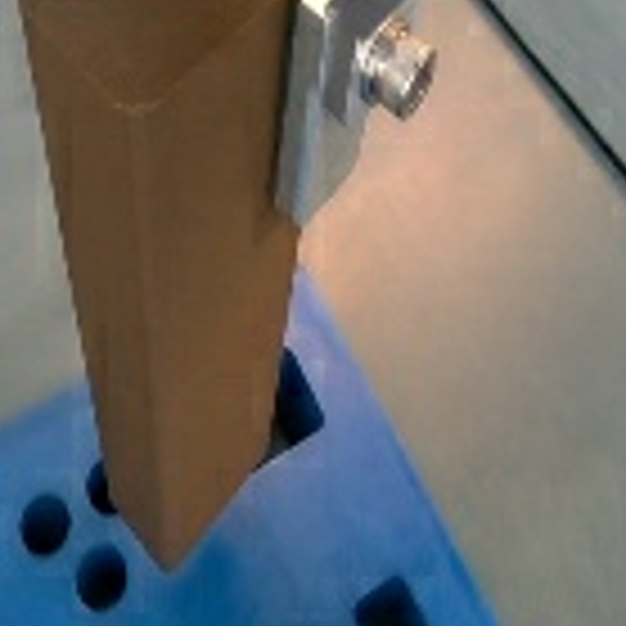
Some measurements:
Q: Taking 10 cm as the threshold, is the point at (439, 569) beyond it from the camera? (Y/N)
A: Y.
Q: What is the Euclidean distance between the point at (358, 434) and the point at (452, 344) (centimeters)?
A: 10.4 cm.
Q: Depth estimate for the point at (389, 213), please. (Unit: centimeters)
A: 40.8 cm.
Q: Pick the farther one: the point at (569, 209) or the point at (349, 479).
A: The point at (569, 209).
